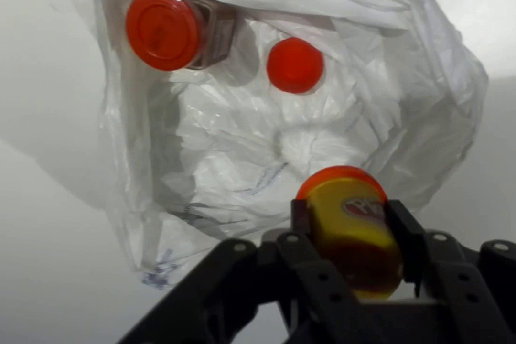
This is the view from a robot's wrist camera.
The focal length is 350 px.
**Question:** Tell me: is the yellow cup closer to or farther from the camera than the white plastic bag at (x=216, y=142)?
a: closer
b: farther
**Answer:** a

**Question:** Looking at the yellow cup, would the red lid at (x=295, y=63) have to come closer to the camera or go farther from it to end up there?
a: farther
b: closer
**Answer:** b

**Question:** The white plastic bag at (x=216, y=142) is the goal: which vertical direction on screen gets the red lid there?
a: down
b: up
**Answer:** a

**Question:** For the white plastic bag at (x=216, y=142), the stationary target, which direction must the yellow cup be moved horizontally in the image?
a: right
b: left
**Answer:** b

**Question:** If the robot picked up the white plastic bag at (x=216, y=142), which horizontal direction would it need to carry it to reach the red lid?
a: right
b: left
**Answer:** a

